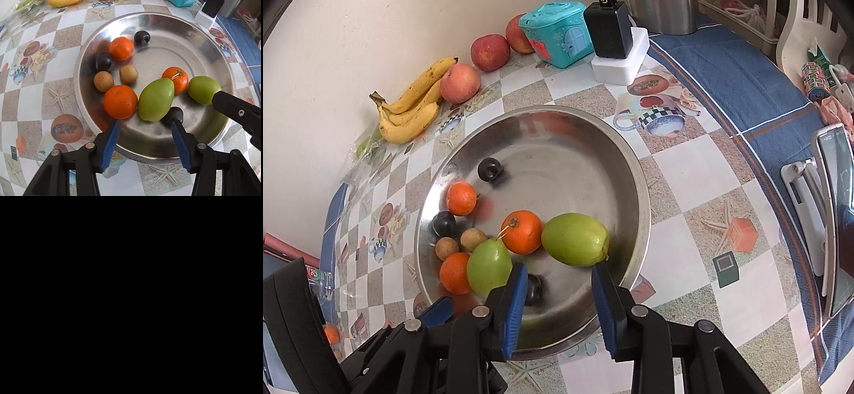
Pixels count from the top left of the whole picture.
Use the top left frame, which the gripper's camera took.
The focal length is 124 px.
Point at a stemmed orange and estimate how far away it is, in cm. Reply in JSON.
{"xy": [177, 79], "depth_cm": 14.8}
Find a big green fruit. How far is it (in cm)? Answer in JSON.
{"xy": [155, 99], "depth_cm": 13.0}
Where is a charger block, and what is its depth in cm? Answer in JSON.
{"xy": [213, 4], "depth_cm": 20.5}
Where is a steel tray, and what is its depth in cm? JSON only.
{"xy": [182, 52], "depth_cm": 20.8}
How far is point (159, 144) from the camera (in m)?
0.139
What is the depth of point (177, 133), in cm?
9.8
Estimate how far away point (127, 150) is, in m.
0.110
